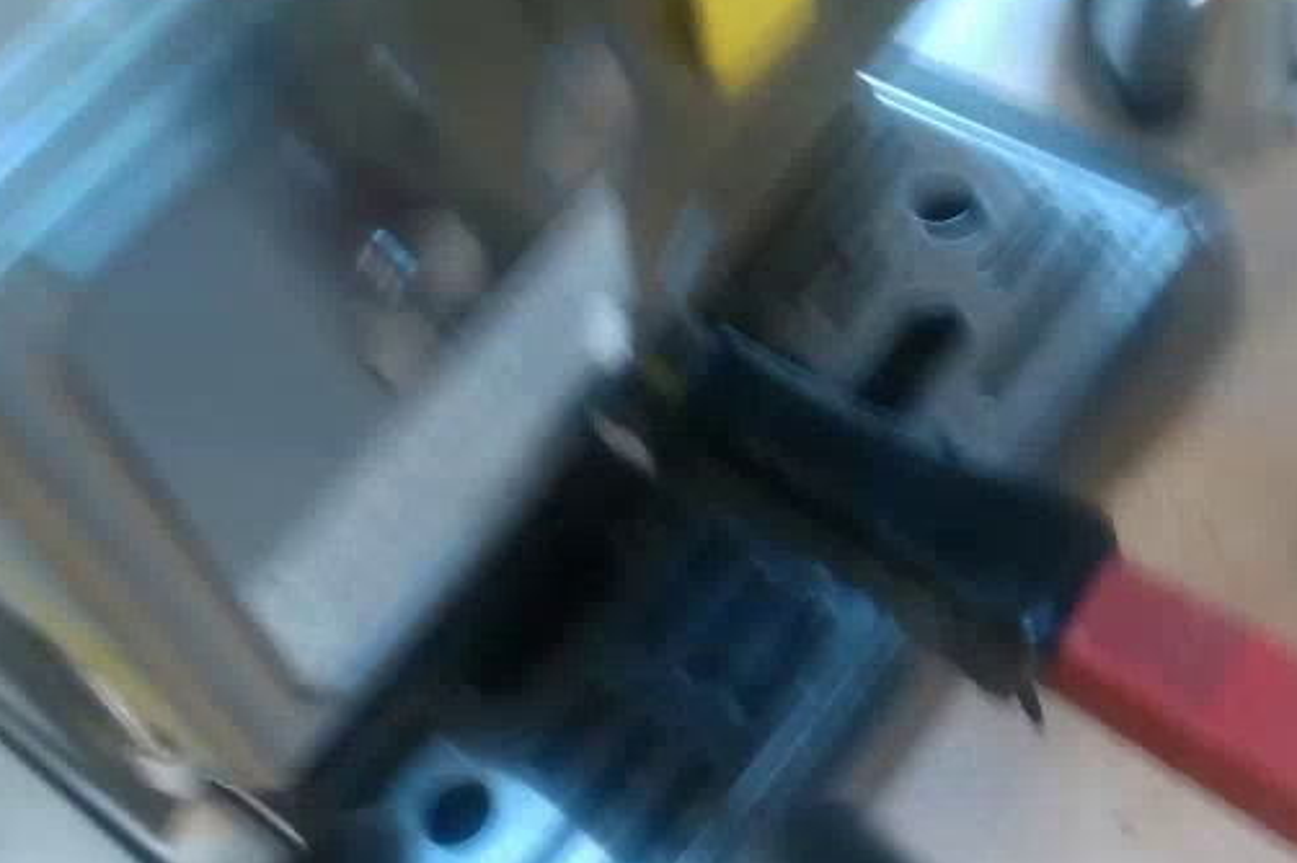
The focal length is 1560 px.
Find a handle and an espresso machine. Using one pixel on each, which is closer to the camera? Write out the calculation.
Handle: at (1236, 711), depth ≈ 22.4 cm
Espresso machine: at (215, 285), depth ≈ 15.1 cm
Depths: 15.1 < 22.4
Closer: espresso machine
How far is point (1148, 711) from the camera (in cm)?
22.8
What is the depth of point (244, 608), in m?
0.181
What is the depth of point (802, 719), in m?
0.382
